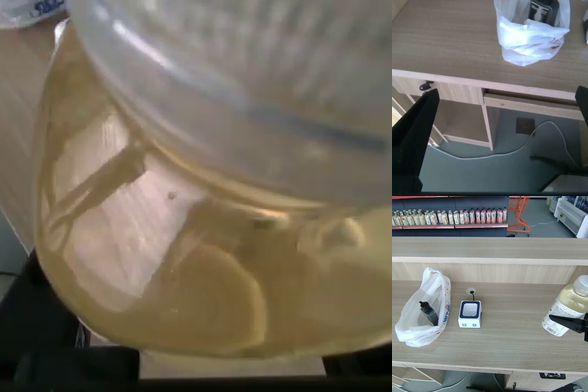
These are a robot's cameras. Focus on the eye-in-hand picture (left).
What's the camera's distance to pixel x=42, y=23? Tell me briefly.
In camera coordinates, pixel x=42, y=23 has a depth of 439 millimeters.
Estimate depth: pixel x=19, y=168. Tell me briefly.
The distance from the camera to pixel x=19, y=168 is 337 millimeters.
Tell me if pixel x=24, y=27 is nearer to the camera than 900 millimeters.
Yep
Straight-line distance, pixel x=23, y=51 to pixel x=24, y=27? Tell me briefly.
Pixel x=23, y=51 and pixel x=24, y=27 are 45 millimeters apart.
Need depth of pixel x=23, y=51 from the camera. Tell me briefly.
Pixel x=23, y=51 sits 414 millimeters from the camera.
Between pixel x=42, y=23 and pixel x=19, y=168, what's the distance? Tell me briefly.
The distance separating pixel x=42, y=23 and pixel x=19, y=168 is roughly 224 millimeters.
